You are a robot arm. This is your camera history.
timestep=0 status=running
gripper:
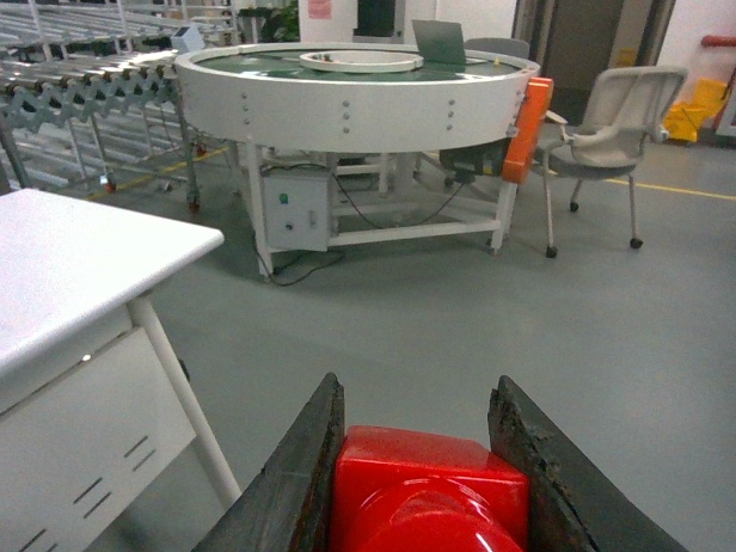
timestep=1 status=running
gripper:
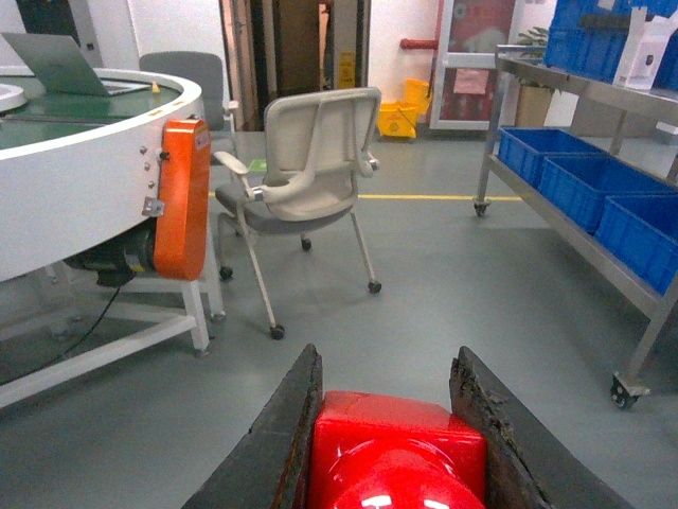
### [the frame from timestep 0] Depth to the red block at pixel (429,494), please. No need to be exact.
7 cm

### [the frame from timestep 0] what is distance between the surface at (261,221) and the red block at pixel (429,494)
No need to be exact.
197 cm

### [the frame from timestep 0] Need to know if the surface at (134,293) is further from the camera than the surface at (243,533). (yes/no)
yes

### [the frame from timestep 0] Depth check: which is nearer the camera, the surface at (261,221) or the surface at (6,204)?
the surface at (6,204)

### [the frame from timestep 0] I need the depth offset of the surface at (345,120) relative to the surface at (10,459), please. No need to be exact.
103 cm

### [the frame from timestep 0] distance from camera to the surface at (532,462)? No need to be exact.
7 cm

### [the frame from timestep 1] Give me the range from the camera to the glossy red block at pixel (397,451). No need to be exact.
7 cm

